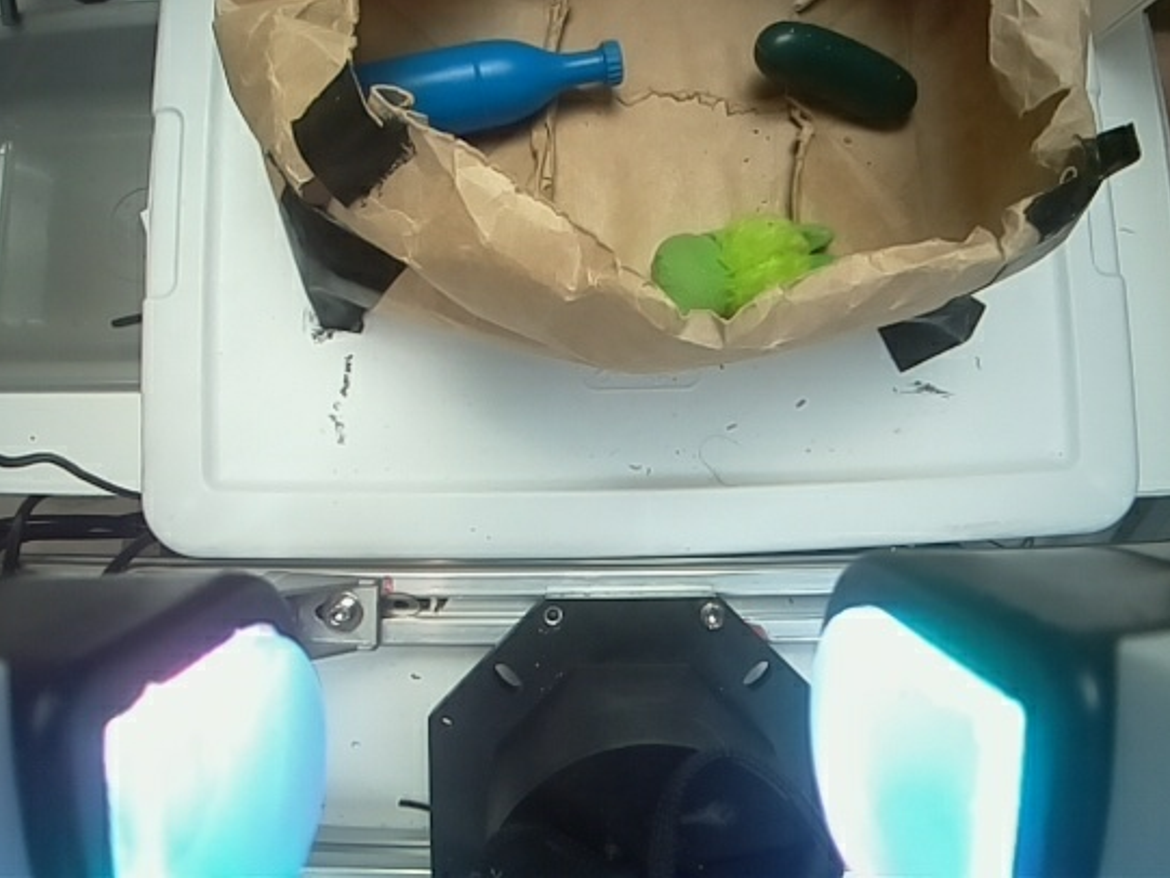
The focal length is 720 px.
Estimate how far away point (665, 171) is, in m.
0.303
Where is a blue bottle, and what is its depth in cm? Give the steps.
Pixel: (474, 87)
Edge pixels: (484, 42), (500, 125)
Size in the image = sqrt((500 - 484)**2 + (125 - 42)**2) = 85 px
Actual size ~ 3.3 cm
Depth = focal length * actual size / size in the image = 720 * 3.3 / 85 = 28.0 cm
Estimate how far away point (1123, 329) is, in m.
0.294
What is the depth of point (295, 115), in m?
0.188
